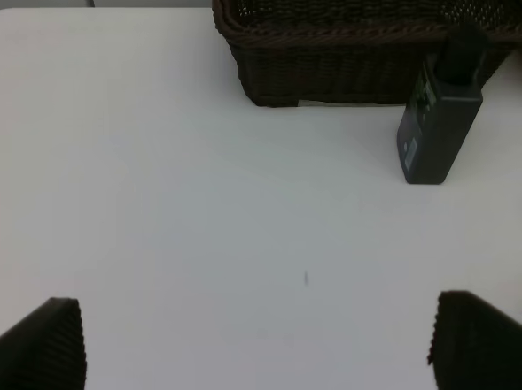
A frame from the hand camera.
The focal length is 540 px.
Input: I need the distance between the fingertips and the brown basket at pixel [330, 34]. In metres, please.
Output: Looks like 0.373 m.
